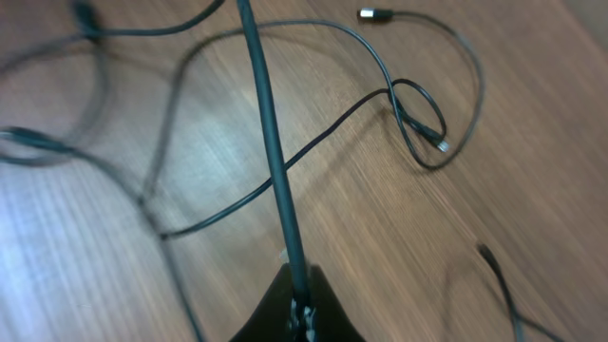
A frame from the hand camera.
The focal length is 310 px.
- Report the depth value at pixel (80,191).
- About 22.2cm.
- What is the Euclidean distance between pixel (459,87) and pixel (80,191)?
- About 33.5cm.
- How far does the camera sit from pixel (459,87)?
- About 29.6cm.
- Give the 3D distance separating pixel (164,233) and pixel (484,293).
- About 25.9cm.
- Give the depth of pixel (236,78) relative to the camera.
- About 26.1cm.
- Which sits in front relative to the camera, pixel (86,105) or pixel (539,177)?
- Pixel (86,105).
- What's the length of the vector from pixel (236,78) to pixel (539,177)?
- About 29.3cm.
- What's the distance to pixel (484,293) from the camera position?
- About 25.3cm.
